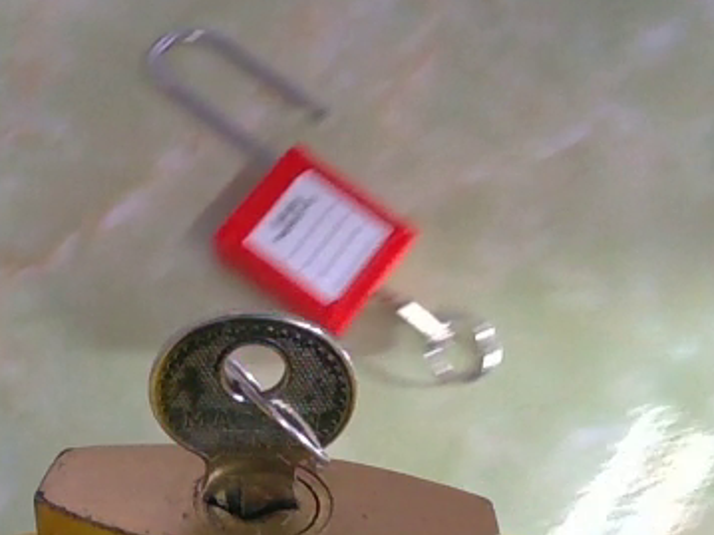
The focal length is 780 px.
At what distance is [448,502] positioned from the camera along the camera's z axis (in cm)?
8.3

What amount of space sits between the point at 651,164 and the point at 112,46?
180mm

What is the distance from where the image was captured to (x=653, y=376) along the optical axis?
24.8 cm

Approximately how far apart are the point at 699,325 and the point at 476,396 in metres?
0.076

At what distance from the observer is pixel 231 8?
0.856ft

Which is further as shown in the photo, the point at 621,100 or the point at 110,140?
the point at 621,100

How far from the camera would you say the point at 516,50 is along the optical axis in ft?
0.900

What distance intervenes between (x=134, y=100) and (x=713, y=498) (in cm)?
21.3

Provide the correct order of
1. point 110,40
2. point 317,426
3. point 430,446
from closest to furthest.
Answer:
point 317,426 → point 430,446 → point 110,40

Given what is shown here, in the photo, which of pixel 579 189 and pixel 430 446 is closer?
pixel 430 446

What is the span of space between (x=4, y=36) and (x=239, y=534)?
0.223m

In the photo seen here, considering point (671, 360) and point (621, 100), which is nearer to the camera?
point (671, 360)

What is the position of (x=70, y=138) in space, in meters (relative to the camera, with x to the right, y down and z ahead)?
(-0.090, -0.041, 0.238)

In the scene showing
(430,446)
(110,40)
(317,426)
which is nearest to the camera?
(317,426)

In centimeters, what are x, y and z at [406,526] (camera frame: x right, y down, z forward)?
(0.5, 2.6, 7.8)

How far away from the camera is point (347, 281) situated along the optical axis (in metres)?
0.218

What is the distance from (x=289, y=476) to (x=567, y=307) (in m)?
0.186

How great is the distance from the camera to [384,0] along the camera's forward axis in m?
0.272

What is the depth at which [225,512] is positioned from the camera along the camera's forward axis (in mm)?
76

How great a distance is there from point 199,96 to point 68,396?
0.340 ft

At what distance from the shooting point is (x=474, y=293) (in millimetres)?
246

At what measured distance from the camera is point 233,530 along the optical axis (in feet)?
0.244

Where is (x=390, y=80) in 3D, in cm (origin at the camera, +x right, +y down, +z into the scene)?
(1.0, -6.1, 26.3)
